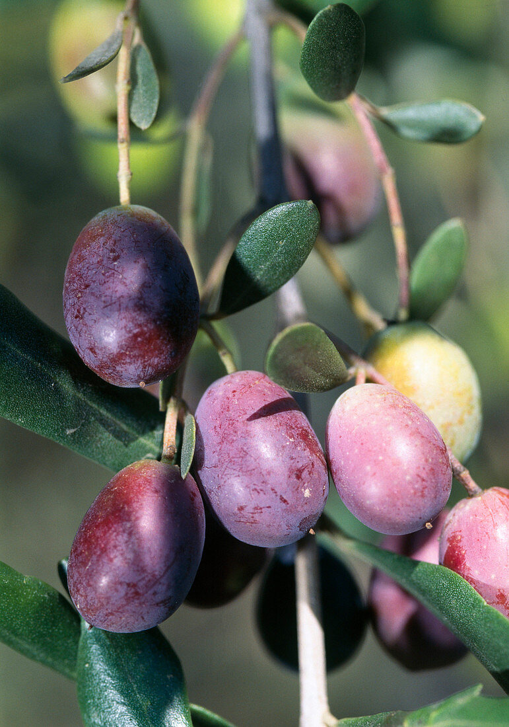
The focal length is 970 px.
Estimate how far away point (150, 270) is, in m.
0.109
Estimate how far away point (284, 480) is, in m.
0.110
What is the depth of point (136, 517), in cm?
10.7
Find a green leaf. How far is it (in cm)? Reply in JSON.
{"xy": [269, 254], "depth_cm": 11.9}
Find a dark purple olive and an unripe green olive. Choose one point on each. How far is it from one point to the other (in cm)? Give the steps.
Dark purple olive: at (130, 297), depth ≈ 10.8 cm
Unripe green olive: at (431, 379), depth ≈ 13.3 cm
Gap across the image ≈ 3.9 cm
Depth gap = 13.3 - 10.8 = 2.5 cm
Total distance = sqrt(gap across the image^2 + depth gap^2) = sqrt(3.9^2 + 2.5^2) = 4.6 cm
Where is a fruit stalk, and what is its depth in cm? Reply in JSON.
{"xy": [391, 202], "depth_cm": 14.4}
